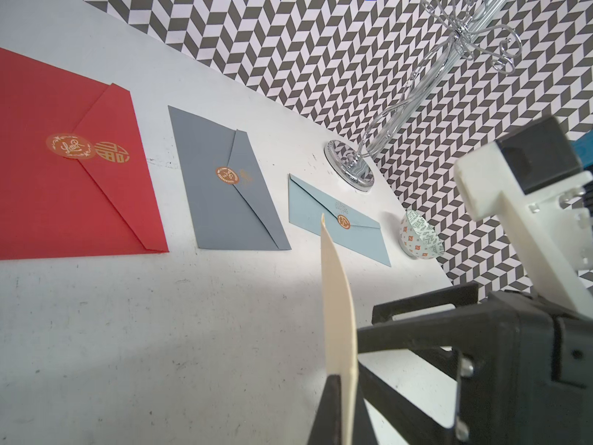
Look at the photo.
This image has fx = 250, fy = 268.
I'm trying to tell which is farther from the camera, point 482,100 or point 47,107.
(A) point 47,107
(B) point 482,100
(B) point 482,100
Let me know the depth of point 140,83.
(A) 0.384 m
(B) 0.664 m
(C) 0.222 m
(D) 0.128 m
(A) 0.384 m
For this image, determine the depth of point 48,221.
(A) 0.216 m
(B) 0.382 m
(A) 0.216 m
